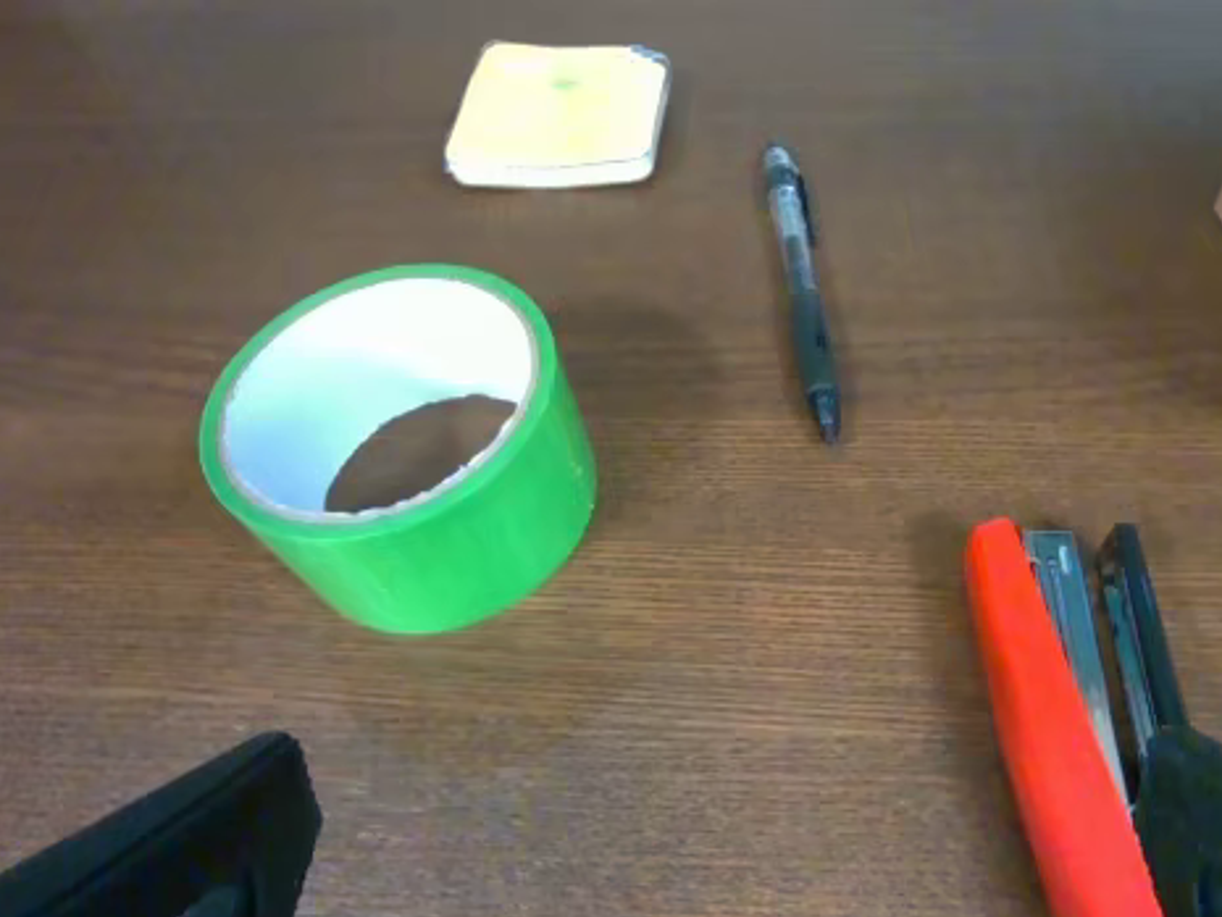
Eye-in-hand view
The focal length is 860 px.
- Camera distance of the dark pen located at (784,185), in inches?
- 12.3 inches
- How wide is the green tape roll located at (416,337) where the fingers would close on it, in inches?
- 3.2 inches
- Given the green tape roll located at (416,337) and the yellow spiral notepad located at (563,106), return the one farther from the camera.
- the yellow spiral notepad
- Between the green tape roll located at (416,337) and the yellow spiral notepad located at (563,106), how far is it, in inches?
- 6.0 inches
